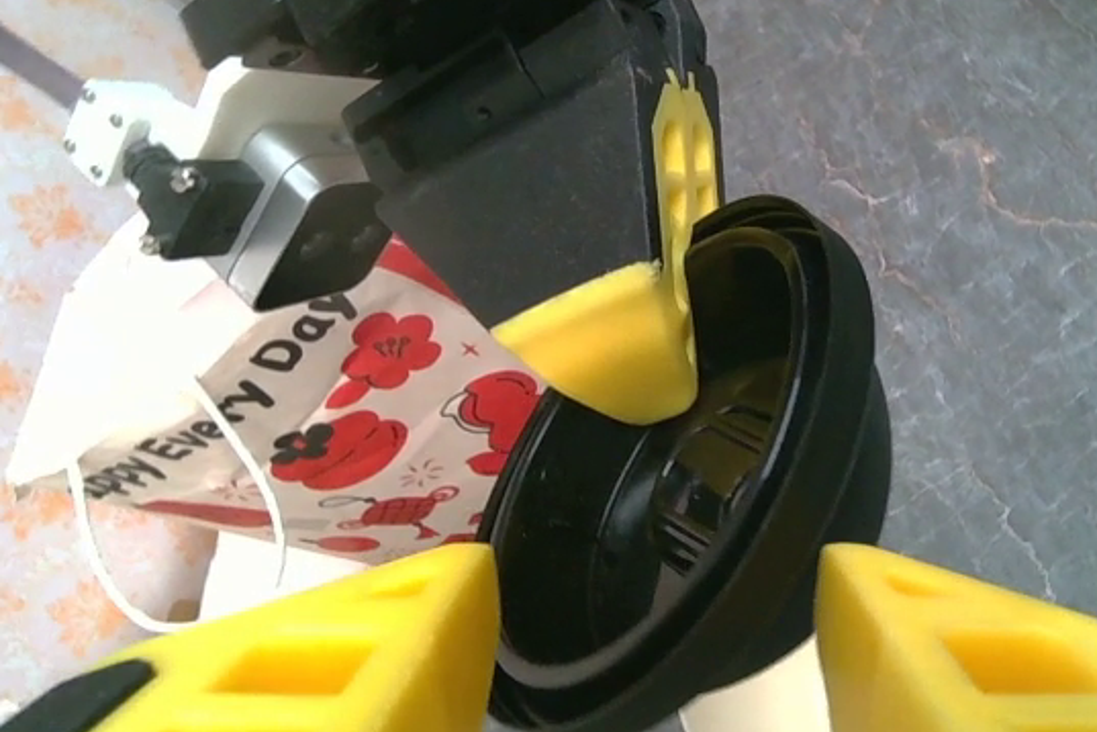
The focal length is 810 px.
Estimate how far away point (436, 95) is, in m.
0.150
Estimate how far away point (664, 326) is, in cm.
14.1
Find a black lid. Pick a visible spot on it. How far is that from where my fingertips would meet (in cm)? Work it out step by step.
Where the fingertips would meet: pixel (654, 579), depth ~ 9.4 cm
Black lid: pixel (656, 546), depth ~ 14.5 cm
Forward = object depth - fingertip depth = 14.5 - 9.4 = 5.1 cm
Right of the fingertips ~ 0.1 cm
Down from the fingertips ~ 1.3 cm
Straight-line distance = sqrt(forward**2 + right**2 + down**2) = sqrt(5.1**2 + 0.1**2 + 1.3**2) = 5.3 cm
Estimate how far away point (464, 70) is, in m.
0.146
